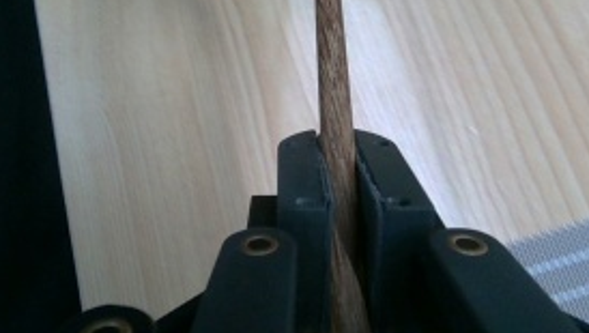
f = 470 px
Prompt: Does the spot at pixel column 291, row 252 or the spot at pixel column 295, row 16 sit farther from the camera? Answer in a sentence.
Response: The spot at pixel column 295, row 16 lies farther out.

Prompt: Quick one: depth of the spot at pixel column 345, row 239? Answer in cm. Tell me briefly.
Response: Roughly 8.8 cm.

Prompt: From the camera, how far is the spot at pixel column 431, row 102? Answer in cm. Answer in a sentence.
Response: The depth is 20.6 cm.

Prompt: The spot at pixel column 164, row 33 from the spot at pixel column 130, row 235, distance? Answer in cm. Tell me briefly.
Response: Approximately 9.2 cm.

